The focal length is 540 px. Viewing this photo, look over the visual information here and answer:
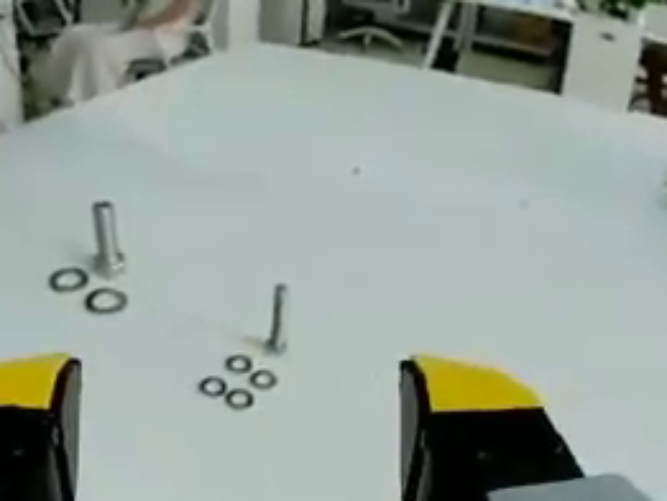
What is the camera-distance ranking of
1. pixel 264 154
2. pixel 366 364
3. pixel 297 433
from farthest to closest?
pixel 264 154 → pixel 366 364 → pixel 297 433

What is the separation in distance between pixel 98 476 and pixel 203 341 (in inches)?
5.46

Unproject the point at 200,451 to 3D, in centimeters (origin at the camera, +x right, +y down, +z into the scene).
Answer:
(-7.4, 12.6, 31.2)

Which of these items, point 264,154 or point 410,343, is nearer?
point 410,343

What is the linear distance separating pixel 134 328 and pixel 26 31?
2.615 meters

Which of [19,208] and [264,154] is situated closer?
[19,208]

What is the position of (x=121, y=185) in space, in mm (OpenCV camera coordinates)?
(-237, -69, 574)

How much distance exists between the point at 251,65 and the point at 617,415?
37.31 inches

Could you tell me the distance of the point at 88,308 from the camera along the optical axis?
402mm

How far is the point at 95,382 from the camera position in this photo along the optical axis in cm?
34.0

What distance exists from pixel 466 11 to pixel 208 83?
3.918 meters

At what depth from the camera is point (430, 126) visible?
830 mm

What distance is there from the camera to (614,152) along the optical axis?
809mm

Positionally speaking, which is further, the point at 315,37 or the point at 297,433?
the point at 315,37

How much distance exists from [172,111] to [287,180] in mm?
283

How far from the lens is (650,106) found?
3169 mm

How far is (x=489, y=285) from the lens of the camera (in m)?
0.488

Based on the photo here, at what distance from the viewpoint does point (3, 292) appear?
15.52 inches

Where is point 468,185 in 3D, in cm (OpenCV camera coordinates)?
(17.1, -7.5, 66.4)

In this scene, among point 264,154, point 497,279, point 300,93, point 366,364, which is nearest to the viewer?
point 366,364

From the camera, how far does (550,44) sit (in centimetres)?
420.1

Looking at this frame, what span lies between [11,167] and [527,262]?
59.9 cm

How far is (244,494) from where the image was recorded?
0.951 ft
